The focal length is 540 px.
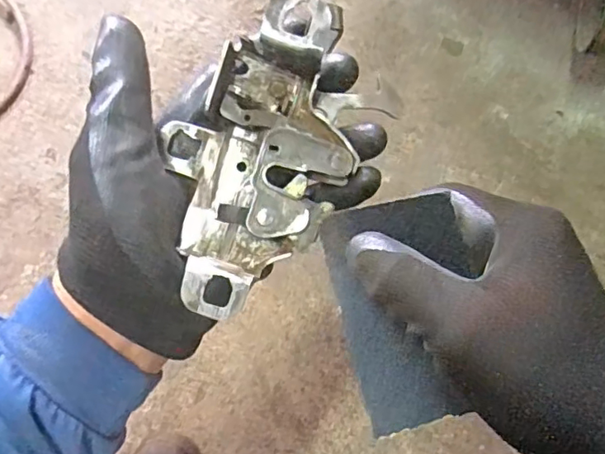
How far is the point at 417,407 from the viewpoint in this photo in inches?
9.98

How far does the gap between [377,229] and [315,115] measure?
0.07 meters

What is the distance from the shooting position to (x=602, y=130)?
84.1cm

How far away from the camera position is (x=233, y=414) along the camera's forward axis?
2.502 feet

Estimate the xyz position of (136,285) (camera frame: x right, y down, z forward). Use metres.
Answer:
(-0.074, 0.027, 0.254)

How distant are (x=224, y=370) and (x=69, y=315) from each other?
553 millimetres

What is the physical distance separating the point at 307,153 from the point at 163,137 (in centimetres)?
7.2

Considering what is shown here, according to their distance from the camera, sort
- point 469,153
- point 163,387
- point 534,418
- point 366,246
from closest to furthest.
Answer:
point 534,418 → point 366,246 → point 163,387 → point 469,153

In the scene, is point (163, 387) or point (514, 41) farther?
point (514, 41)

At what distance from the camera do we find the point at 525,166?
833mm

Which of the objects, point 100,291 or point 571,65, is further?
point 571,65

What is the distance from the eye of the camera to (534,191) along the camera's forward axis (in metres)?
0.82

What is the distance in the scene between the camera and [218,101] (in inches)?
10.60

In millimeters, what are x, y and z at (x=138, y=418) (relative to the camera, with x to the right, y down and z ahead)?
(-228, 269, 770)

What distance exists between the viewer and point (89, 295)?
0.829 feet

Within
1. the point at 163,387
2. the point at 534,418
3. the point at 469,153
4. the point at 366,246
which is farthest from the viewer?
the point at 469,153

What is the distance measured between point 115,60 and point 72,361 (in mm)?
139

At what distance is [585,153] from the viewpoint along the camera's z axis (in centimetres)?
82.8

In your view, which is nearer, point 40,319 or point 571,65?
point 40,319

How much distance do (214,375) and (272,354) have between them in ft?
0.29

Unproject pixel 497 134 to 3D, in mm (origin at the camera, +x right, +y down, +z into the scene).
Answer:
(317, -149, 862)

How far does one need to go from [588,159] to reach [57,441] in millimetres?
829

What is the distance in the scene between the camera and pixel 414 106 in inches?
35.81
